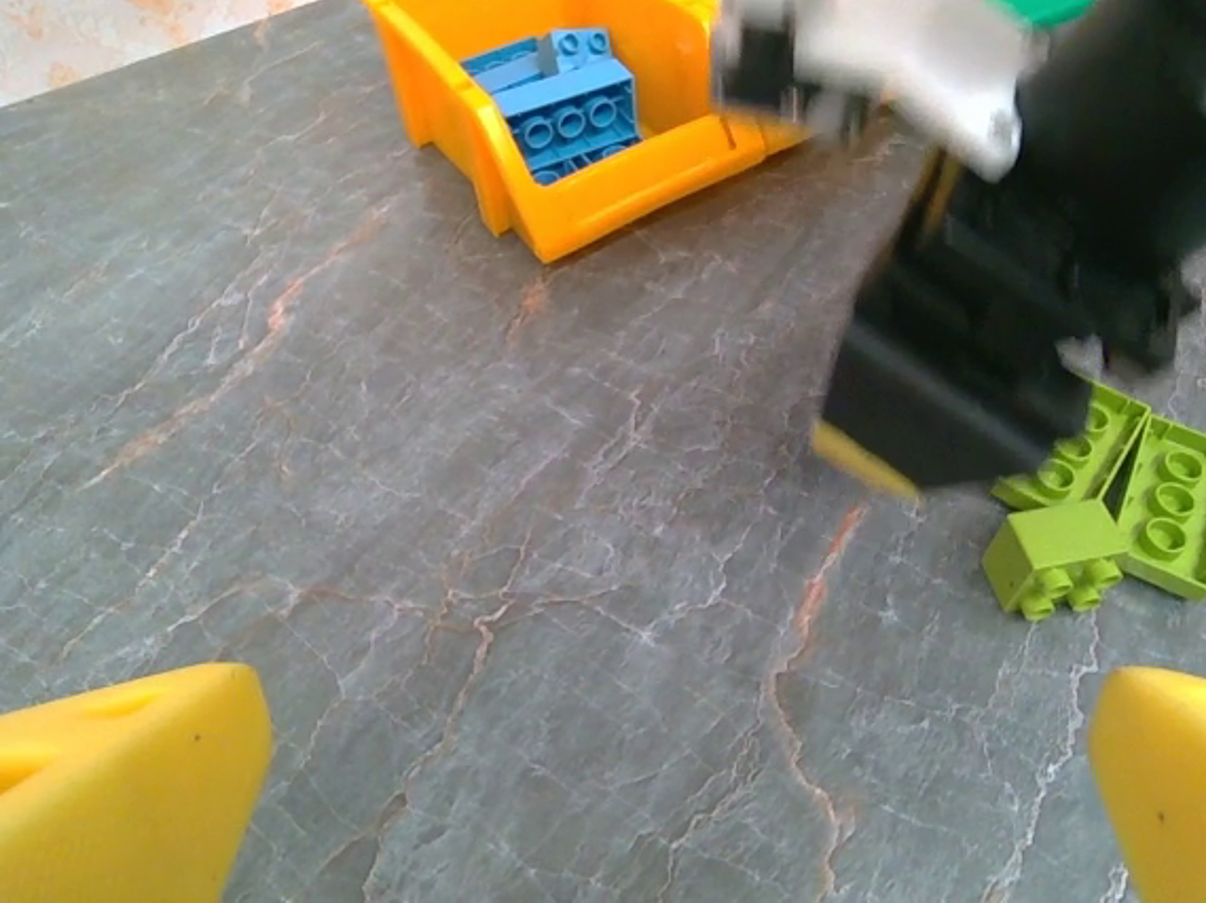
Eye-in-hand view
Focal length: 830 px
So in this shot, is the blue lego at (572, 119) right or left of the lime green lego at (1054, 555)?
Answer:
Left.
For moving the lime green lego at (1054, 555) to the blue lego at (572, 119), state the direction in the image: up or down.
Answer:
Up.
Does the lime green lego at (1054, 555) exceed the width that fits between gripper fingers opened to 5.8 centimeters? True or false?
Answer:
False.
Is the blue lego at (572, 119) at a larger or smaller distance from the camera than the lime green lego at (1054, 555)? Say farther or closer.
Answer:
Farther.
